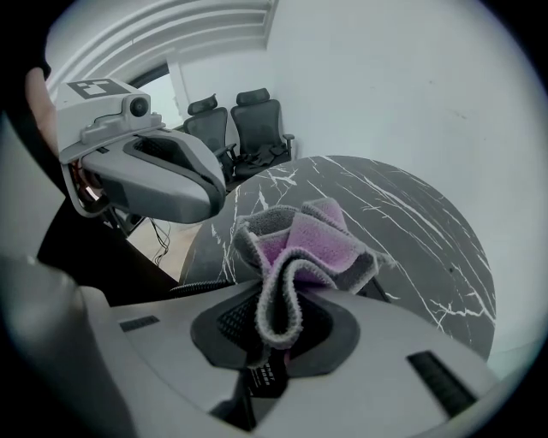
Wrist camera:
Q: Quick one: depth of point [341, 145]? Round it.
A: The depth of point [341, 145] is 0.69 meters.
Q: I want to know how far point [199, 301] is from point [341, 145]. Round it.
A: The 3D distance between point [199, 301] and point [341, 145] comes to 0.91 meters.
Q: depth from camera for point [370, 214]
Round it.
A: The distance between the lens and point [370, 214] is 0.25 meters.
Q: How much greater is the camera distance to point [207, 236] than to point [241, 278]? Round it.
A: In this image, point [207, 236] is behind point [241, 278] by roughly 0.07 meters.
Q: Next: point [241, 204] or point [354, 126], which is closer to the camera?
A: Of point [241, 204] and point [354, 126], the one in front from the camera's view is point [241, 204].
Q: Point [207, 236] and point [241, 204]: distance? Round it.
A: A straight line from point [207, 236] to point [241, 204] would be 0.12 meters long.
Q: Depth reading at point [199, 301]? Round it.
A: Looking through the camera, point [199, 301] is about 0.06 meters away.
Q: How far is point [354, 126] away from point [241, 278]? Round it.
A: In the real scene, point [354, 126] and point [241, 278] are separated by 0.82 meters, point to point.
